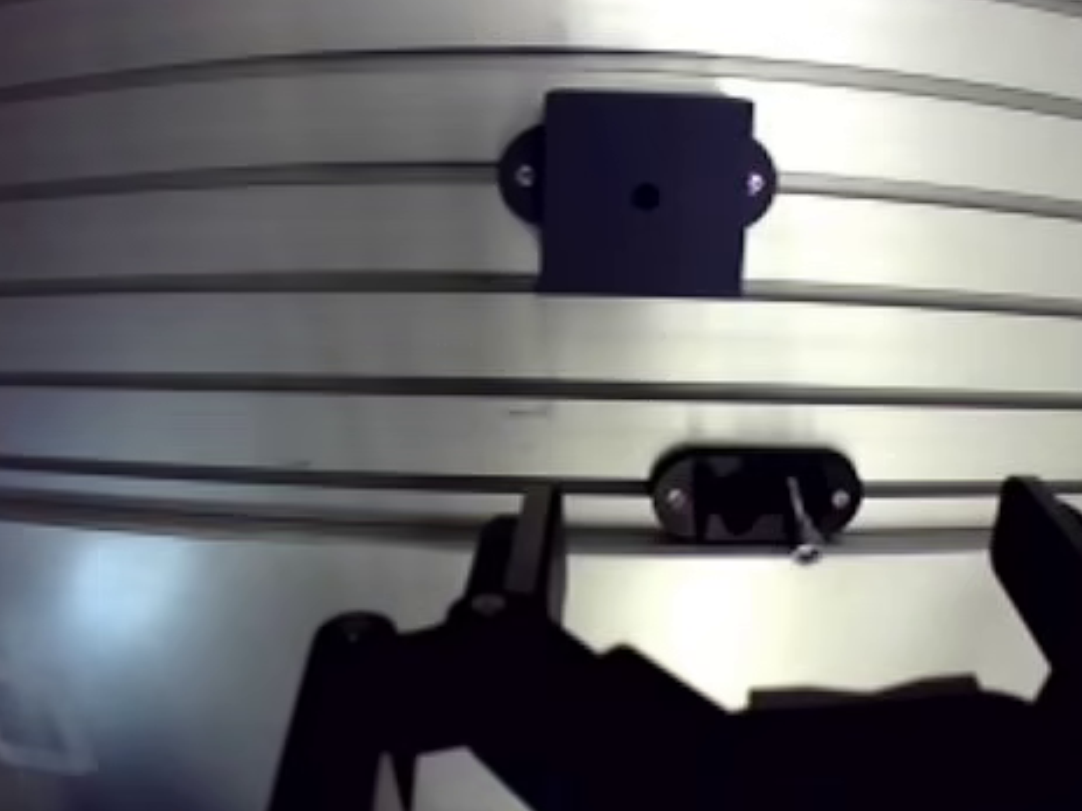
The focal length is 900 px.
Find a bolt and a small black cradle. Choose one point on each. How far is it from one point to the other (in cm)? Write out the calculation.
Bolt: pixel (807, 552), depth ≈ 42.7 cm
Small black cradle: pixel (716, 491), depth ≈ 42.4 cm
Gap across the image ≈ 5.5 cm
Depth gap = 42.7 − 42.4 = 0.3 cm
Distance = √(gap across the image² + depth gap²) = √(5.5² + 0.3²) = 5.5 cm
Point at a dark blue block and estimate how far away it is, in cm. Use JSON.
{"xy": [646, 246], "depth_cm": 32.2}
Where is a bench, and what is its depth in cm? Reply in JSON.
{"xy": [225, 340], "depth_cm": 39.9}
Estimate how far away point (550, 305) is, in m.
0.401
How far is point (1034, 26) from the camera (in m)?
0.359
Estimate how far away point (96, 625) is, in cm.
44.1
